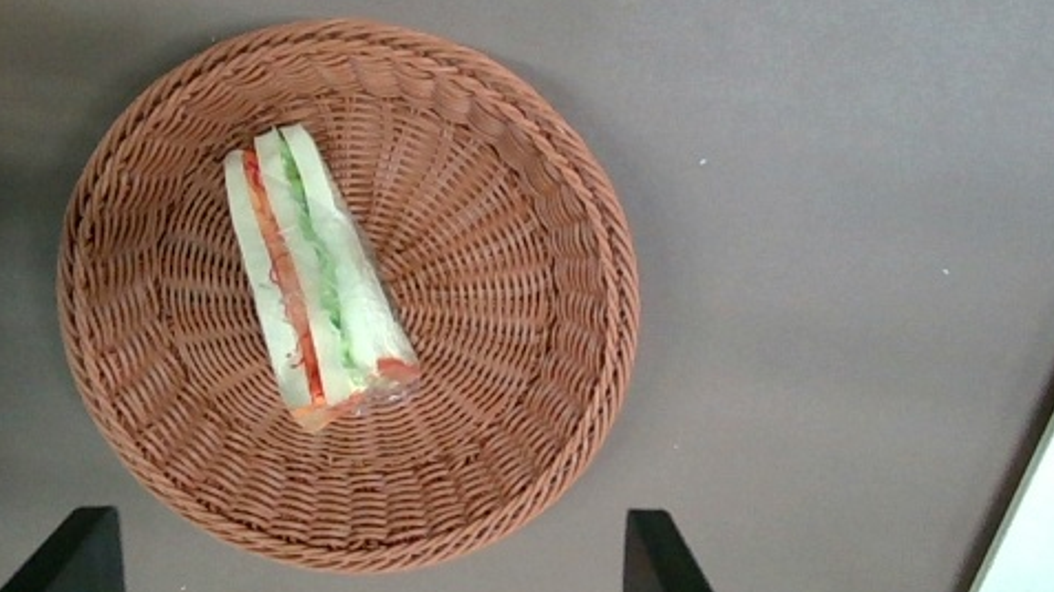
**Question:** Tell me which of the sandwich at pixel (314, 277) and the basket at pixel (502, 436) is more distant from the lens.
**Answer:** The basket

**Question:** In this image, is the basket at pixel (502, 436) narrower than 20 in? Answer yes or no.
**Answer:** Yes

